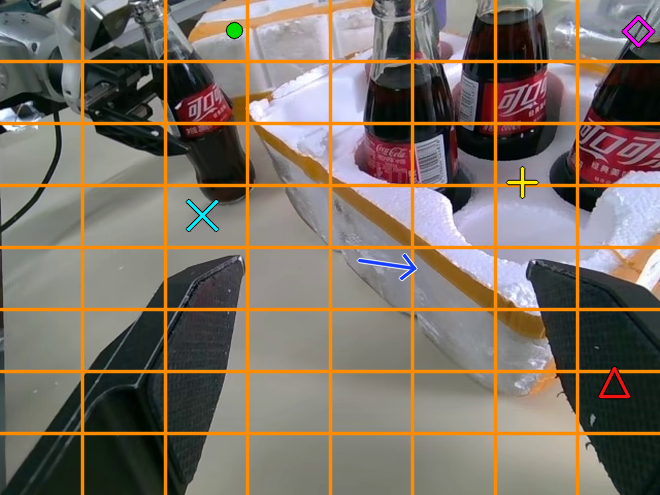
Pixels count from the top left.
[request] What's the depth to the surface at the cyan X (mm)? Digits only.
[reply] 380
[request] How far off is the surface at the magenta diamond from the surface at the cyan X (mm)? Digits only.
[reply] 331
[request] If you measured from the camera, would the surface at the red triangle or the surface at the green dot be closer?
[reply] surface at the red triangle
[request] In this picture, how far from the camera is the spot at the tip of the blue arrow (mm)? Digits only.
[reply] 206
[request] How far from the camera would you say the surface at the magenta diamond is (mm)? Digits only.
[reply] 172
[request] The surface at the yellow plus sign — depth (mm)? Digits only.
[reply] 232
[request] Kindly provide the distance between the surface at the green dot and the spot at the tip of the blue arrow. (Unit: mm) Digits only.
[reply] 360
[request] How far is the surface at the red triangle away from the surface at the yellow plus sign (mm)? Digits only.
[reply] 185
